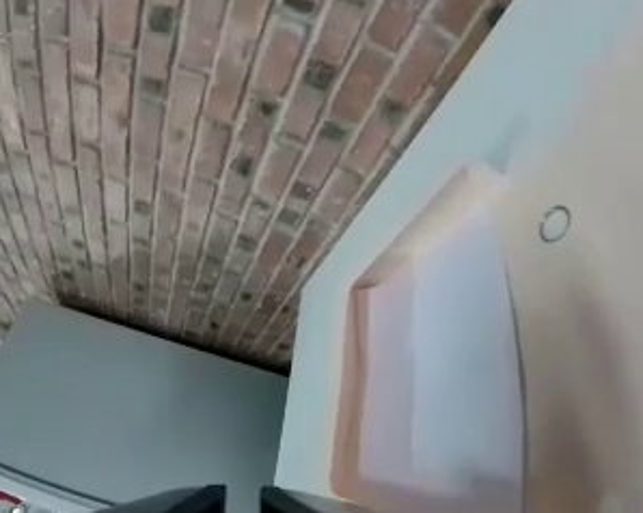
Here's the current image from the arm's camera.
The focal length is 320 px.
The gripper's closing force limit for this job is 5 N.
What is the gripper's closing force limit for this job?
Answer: The closing force limit is 5 N.
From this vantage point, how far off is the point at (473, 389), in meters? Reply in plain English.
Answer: The point at (473, 389) is at a depth of 0.243 meters.
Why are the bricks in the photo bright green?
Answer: They aren't green; they are reddish-brown.
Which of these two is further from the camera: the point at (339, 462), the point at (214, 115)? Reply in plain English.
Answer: Comparing how far the point at (339, 462) and the point at (214, 115) are from the camera, the farther is the point at (214, 115).
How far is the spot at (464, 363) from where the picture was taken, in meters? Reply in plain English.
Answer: The z-distance from the camera to the spot at (464, 363) is 0.265 meters.
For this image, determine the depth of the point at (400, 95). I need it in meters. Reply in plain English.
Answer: Relative to the camera, the point at (400, 95) sits at a depth of 0.490 meters.
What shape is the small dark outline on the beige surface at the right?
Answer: A ring
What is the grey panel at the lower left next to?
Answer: The grey panel is next to the brick surface.
